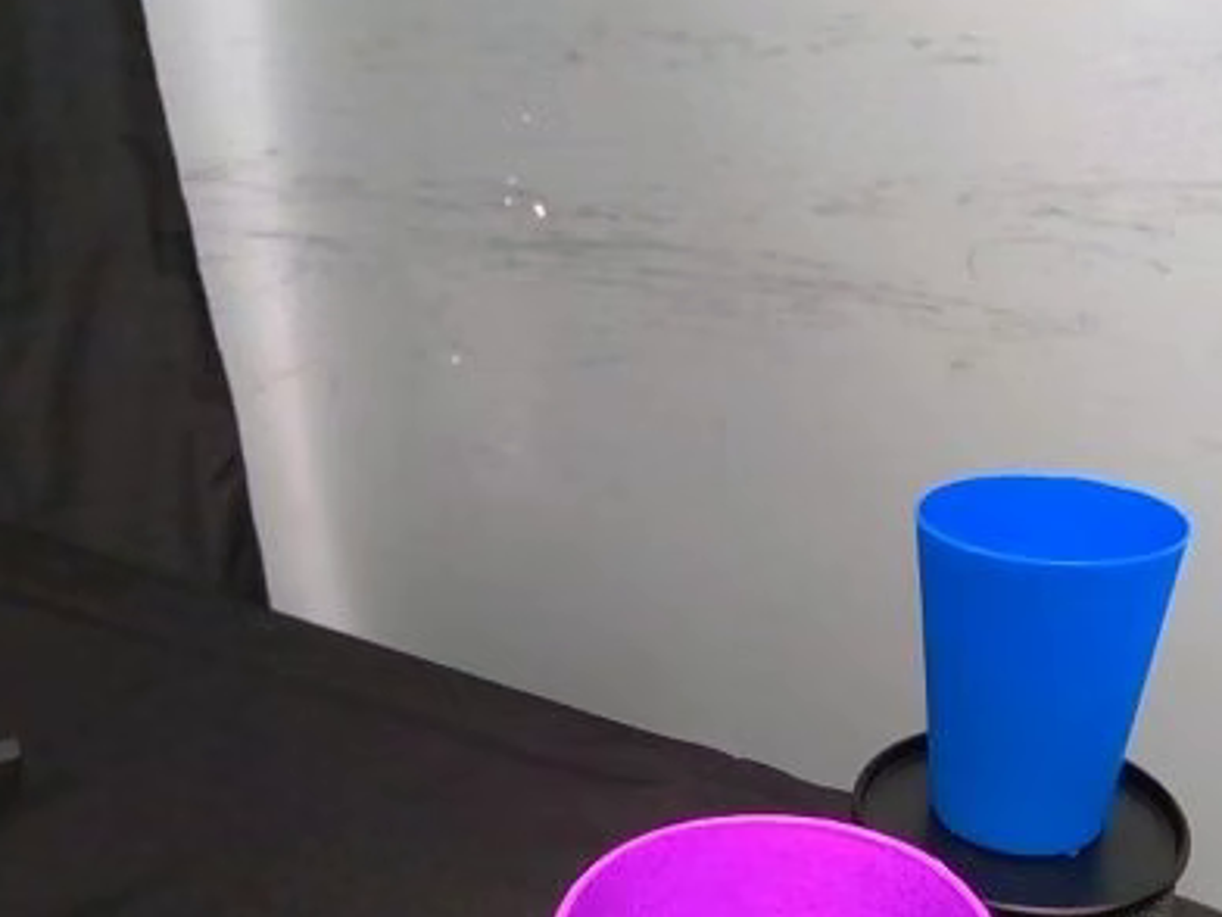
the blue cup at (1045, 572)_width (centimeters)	5.0
